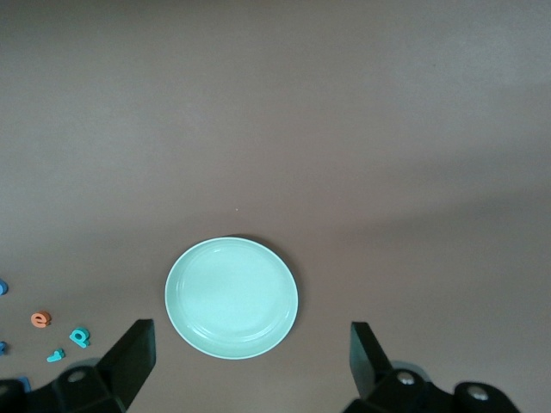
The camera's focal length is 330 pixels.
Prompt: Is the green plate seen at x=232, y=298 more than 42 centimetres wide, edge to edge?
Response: no

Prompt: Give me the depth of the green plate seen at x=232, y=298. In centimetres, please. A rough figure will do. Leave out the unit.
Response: 51

